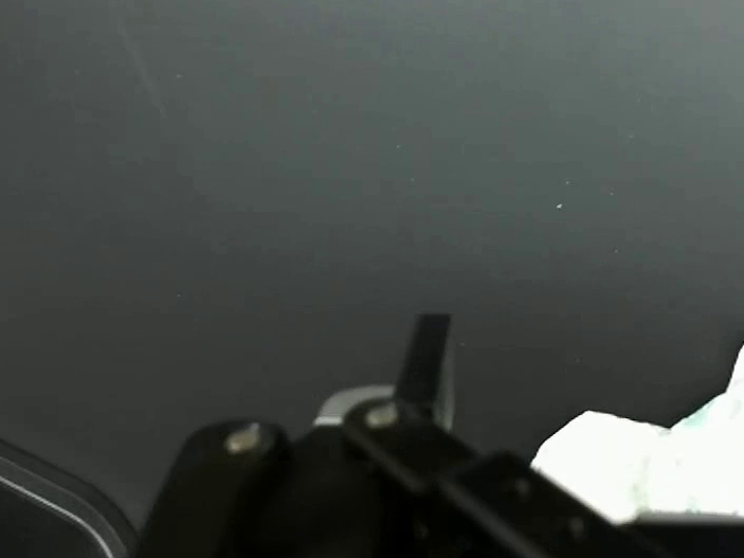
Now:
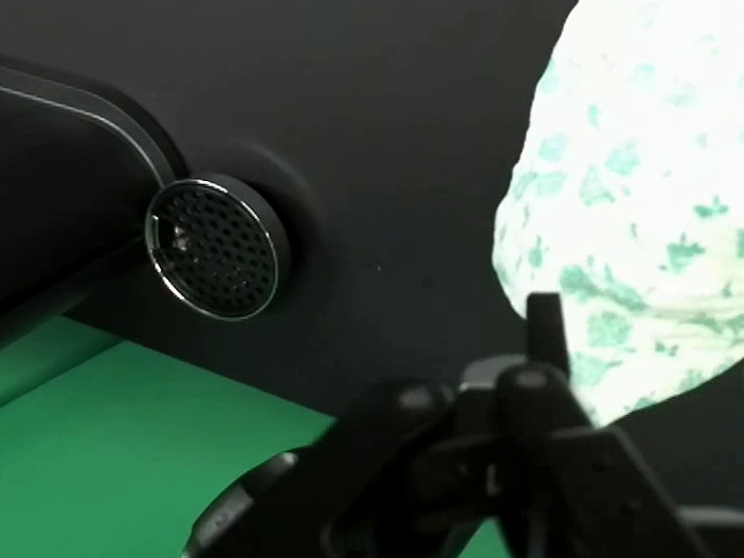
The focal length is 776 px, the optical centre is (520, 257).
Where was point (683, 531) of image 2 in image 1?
on the gripper
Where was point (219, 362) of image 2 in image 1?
out of view
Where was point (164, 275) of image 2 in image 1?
out of view
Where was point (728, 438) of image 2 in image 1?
out of view
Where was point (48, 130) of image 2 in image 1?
[30, 535]
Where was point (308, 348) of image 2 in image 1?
out of view
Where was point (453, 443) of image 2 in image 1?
on the gripper
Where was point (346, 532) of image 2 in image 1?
on the gripper
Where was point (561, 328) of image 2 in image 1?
on the gripper
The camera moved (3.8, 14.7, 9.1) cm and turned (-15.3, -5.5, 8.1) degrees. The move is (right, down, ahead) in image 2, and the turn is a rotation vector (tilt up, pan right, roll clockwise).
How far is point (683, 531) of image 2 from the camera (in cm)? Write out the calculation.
Same point in image 1: it moves with the camera, so can't triangulate
Depth by eye ≈ 8.3 cm
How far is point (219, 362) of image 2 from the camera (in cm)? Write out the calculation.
Same point in image 1: out of view, so can't triangulate
Depth by eye ≈ 54.9 cm
